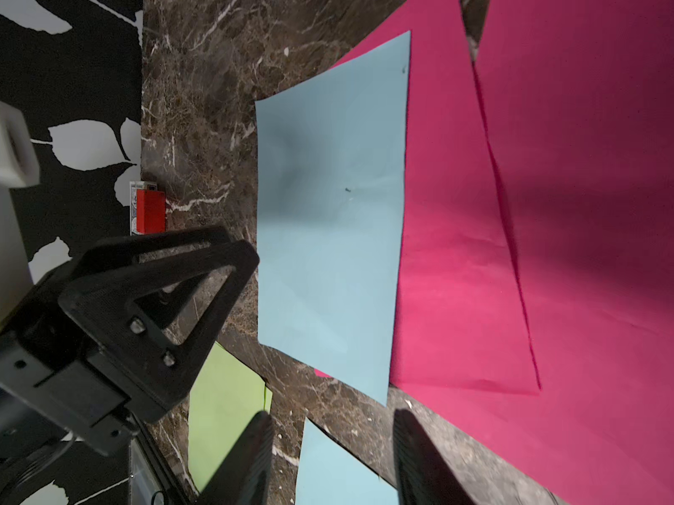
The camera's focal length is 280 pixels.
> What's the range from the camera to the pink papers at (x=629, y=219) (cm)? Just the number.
11.7
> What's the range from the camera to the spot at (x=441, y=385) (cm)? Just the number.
16.6
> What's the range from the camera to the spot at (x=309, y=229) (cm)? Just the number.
22.7
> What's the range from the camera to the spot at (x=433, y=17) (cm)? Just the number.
16.3
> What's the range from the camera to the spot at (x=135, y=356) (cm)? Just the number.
10.7
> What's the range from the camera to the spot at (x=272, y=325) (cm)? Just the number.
25.9
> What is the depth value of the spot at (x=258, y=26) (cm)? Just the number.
25.8
